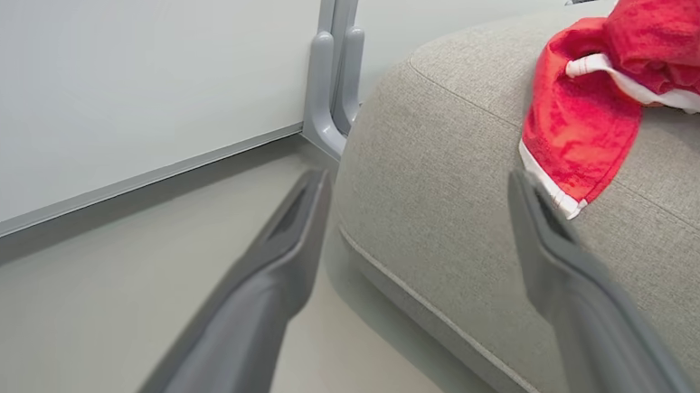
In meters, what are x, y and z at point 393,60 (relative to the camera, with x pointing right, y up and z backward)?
(0.088, 0.270, -0.856)

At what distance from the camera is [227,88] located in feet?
2.027

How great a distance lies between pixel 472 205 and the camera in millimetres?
383

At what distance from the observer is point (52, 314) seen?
0.533 m

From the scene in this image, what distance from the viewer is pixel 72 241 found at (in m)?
0.611

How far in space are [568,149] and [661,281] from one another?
11.8cm

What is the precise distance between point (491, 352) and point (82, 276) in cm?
48.4

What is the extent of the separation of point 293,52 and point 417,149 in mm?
341

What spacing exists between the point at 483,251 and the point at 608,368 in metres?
0.337

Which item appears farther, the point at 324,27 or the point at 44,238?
the point at 324,27

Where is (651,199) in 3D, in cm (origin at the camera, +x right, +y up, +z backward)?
(22.9, -0.3, -31.0)

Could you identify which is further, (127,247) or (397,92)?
(127,247)

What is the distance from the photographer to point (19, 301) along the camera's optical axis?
0.539m

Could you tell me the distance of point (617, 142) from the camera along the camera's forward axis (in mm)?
333

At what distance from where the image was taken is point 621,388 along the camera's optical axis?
0.196 ft

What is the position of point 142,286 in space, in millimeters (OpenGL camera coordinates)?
(-249, -108, -578)

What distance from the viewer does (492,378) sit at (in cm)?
46.8

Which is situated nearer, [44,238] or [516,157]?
[516,157]

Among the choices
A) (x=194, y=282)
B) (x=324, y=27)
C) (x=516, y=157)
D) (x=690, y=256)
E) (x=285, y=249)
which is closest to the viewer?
(x=285, y=249)

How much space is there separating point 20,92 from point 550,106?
49.2cm

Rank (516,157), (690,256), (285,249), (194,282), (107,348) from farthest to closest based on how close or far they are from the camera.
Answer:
(194,282) > (107,348) > (516,157) > (690,256) > (285,249)

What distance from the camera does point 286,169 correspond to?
78.6cm

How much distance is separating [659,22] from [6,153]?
611 mm
